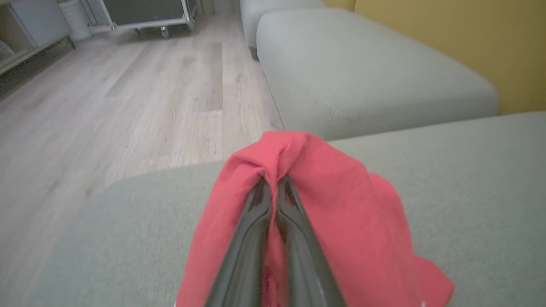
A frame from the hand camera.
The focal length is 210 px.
how far between the point at 222,154 and the point at 181,213
Use centimetres.
62.4
farther from camera: the point at 465,183 or the point at 151,178?
point at 151,178
depth from camera for the point at 88,118
Use centimetres.
108.3
How far back from the lens is the point at 487,254 in centimetres?
19.9
Identify whichever of the point at 222,154 and the point at 400,164 lies farther from the camera.
point at 222,154
Less than 13 cm between the lens and the point at 181,213? True or false?
False.
